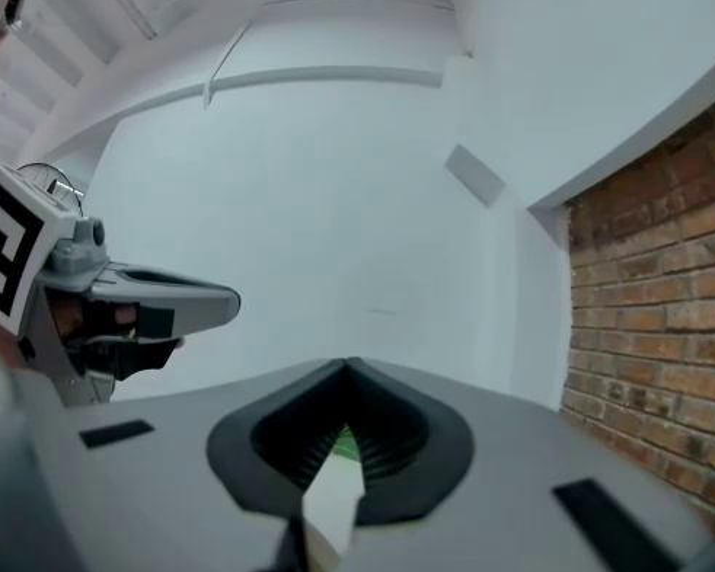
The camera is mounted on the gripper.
Q1. How far is pixel (524, 275) from me, looking through this camera?
A. 22.2 inches
B. 36.7 inches
A1. A

Q2. How far is pixel (407, 299) from me, looking through this camera?
A. 18.5 inches
B. 28.2 inches
C. 43.1 inches
A2. B

Q3. How far is pixel (294, 149) from me, looking through this camera?
A. 29.9 inches
B. 18.2 inches
C. 11.0 inches
A3. A

